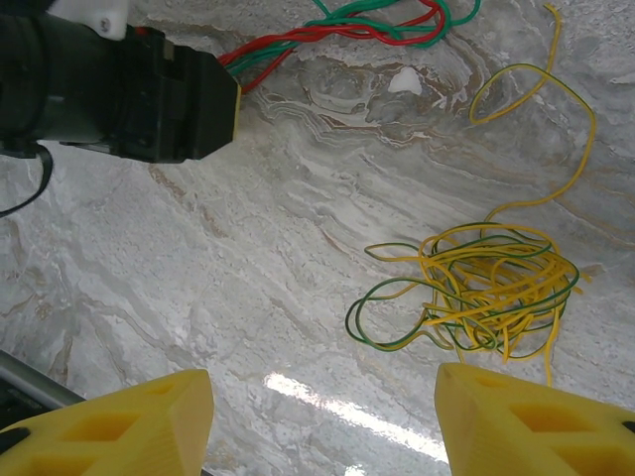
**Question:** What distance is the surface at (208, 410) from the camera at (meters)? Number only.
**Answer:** 0.093

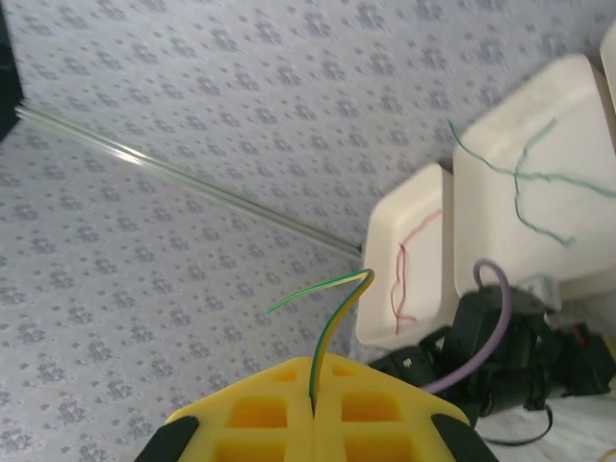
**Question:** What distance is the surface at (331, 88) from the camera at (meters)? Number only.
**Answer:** 0.711

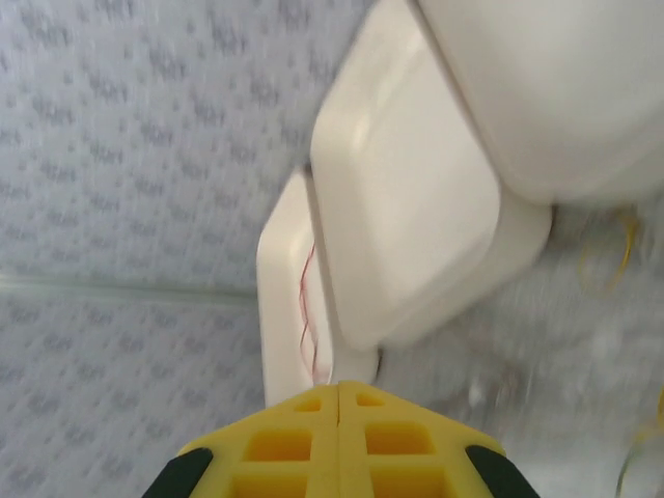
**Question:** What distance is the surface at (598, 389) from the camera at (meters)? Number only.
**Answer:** 0.283

